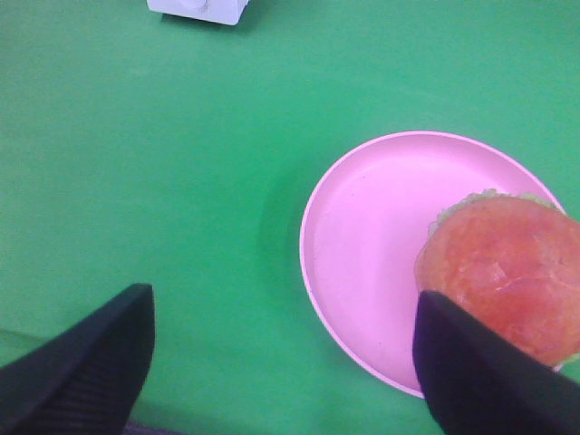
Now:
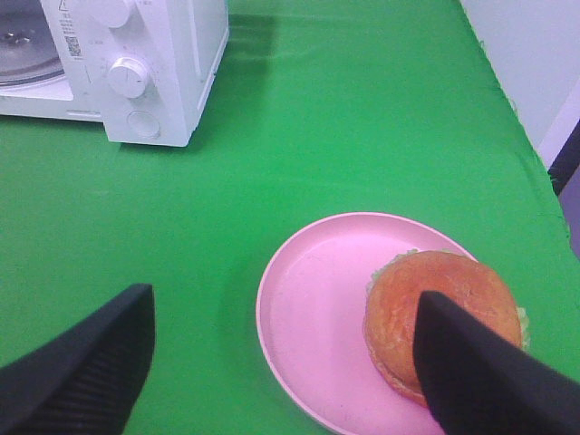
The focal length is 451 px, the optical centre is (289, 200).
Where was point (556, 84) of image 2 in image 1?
out of view
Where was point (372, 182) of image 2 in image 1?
[450, 91]
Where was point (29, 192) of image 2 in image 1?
[63, 62]
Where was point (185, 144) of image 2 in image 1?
[235, 22]
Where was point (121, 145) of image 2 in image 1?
[163, 16]
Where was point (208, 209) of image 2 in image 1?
[257, 105]
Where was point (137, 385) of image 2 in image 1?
on the gripper
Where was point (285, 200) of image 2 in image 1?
[343, 104]
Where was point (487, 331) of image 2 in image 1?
on the gripper
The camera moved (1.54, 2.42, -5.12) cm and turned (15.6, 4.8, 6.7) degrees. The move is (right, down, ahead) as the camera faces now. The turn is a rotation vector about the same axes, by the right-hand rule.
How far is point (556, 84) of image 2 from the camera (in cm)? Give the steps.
Match in image 1: out of view, so can't triangulate
Depth ≈ 53.9 cm
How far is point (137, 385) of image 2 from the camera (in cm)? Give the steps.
Match in image 1: it moves with the camera, so can't triangulate
Depth ≈ 10.5 cm
